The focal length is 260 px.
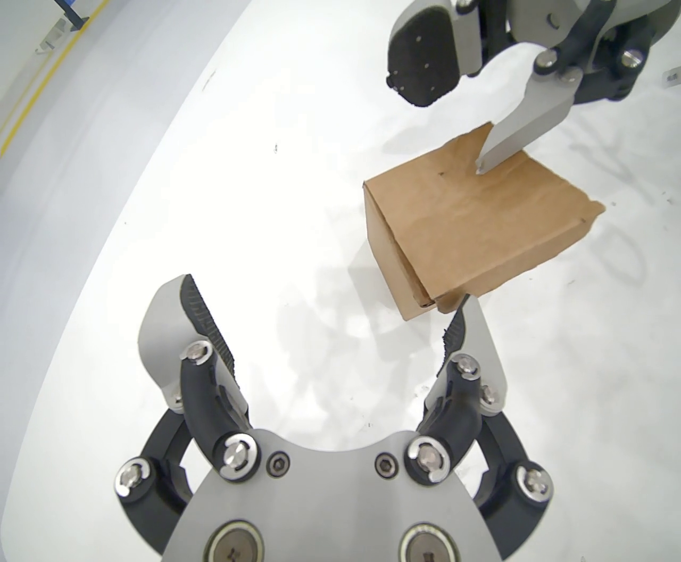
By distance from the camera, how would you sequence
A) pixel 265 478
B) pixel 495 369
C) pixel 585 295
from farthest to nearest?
pixel 585 295, pixel 495 369, pixel 265 478

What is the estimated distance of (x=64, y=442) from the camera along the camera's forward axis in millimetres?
231

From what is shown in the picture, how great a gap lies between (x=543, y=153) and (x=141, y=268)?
39.4cm

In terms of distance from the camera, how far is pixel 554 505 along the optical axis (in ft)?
0.532

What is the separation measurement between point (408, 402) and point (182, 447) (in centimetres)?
15.9

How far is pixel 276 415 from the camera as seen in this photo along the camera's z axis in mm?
206

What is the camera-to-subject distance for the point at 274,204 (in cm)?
24.5

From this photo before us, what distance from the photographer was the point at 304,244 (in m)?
0.231

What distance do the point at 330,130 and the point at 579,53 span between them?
7.87 inches

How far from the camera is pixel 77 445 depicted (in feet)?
0.748

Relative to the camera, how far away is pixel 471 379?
0.250ft

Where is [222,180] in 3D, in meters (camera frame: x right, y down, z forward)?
(-0.113, -0.110, 0.260)

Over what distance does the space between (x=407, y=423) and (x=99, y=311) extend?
31.3 cm

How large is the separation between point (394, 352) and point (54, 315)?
158.3 centimetres

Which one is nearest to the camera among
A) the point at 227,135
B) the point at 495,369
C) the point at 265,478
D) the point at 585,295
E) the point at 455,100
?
the point at 265,478

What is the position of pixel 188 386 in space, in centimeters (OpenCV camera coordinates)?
(-3.9, 2.7, 6.9)

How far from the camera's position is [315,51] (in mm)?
276

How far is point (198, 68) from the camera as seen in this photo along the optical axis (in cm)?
126.3

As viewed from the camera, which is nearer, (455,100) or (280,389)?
(280,389)

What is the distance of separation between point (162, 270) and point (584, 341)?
370 mm

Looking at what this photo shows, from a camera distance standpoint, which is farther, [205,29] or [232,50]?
[205,29]

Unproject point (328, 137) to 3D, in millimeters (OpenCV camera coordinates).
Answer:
(-2, -149, 250)

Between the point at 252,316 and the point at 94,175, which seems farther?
the point at 94,175
